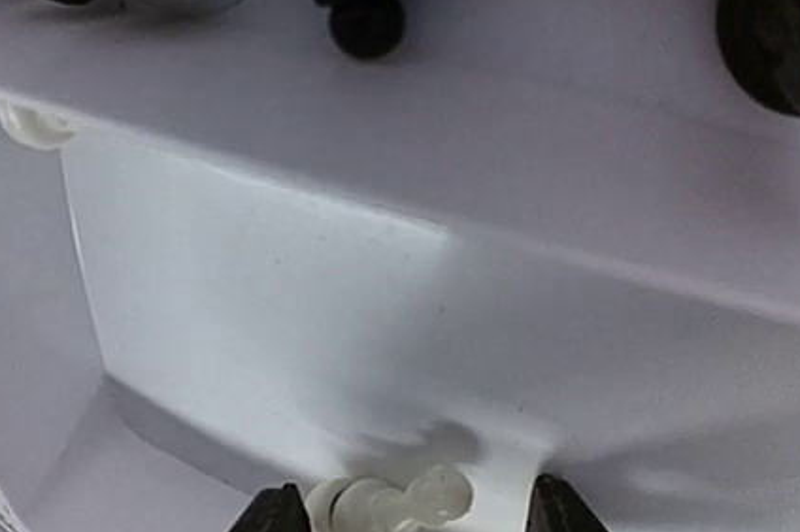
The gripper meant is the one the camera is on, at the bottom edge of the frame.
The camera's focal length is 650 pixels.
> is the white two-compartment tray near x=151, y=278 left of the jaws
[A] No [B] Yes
[B] Yes
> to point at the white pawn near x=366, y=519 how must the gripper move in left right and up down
Left by 0.8 centimetres and down by 0.3 centimetres
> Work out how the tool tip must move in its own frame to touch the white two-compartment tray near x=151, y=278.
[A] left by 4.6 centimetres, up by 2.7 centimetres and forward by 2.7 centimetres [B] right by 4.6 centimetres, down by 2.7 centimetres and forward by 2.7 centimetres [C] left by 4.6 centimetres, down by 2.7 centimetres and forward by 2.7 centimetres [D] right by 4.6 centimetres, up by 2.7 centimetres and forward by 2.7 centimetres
[A] left by 4.6 centimetres, up by 2.7 centimetres and forward by 2.7 centimetres
